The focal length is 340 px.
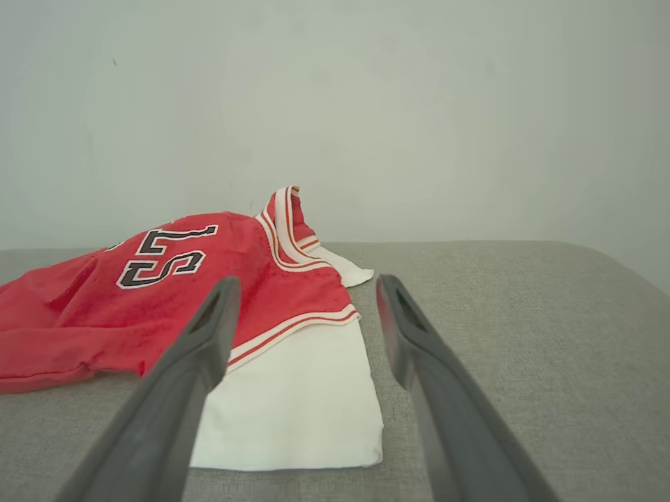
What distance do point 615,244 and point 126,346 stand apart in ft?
2.575

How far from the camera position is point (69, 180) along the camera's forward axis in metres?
0.617

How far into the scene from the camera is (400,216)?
2.071 ft

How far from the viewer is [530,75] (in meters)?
0.538

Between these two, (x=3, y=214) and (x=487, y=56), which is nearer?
(x=487, y=56)

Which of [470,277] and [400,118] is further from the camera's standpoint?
[400,118]

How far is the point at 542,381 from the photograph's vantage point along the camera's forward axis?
0.769ft

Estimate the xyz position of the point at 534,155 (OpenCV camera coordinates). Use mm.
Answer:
(329, -157, 583)

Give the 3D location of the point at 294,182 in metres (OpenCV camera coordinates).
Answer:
(-0.071, -0.121, 0.611)

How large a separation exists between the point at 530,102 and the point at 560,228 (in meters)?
0.230

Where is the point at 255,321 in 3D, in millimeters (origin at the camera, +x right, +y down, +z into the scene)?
(-66, 58, 278)

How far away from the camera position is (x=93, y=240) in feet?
2.168

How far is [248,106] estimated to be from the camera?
22.19 inches

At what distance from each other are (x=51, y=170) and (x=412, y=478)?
76.4 centimetres

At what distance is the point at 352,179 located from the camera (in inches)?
23.89

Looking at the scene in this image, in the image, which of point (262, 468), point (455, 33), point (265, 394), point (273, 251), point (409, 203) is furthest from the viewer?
point (409, 203)

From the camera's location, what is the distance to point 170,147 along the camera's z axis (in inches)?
23.30

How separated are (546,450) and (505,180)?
1.646 ft

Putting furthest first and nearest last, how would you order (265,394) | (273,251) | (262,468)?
(273,251) > (265,394) > (262,468)

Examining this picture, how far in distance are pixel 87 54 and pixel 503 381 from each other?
28.28 inches

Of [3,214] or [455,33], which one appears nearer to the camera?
[455,33]

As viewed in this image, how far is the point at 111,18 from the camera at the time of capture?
51.8 centimetres

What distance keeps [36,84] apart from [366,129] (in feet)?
1.832
